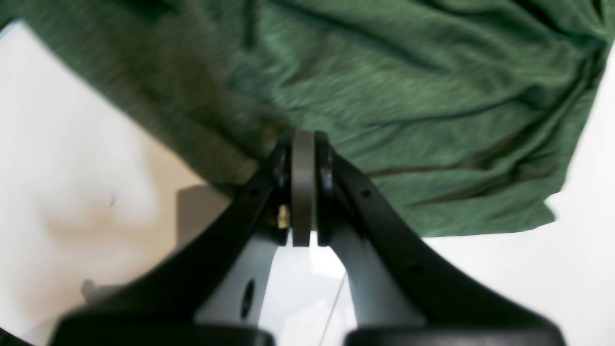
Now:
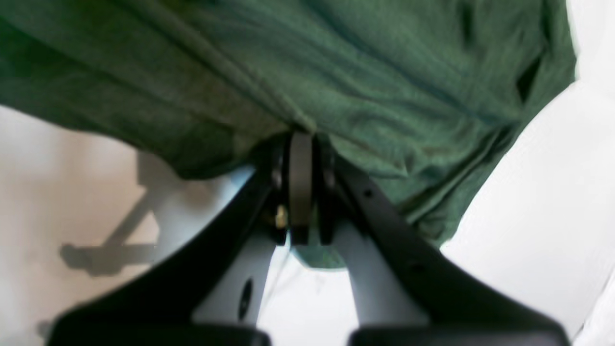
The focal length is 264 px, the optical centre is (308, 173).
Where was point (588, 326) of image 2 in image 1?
out of view
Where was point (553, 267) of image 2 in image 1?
out of view
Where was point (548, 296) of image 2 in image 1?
out of view
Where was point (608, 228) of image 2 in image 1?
out of view
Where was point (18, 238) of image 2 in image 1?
[114, 166]
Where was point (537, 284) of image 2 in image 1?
out of view
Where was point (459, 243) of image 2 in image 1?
[576, 200]
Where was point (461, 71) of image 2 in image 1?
out of view
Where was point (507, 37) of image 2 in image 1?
out of view
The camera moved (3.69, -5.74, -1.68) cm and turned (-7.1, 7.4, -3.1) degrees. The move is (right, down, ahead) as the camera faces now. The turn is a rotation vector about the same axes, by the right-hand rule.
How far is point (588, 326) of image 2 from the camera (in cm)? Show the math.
In image 1: out of view, so can't triangulate
Estimated depth ≈ 35.8 cm
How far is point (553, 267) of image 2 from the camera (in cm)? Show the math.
In image 1: out of view, so can't triangulate
Estimated depth ≈ 29.4 cm
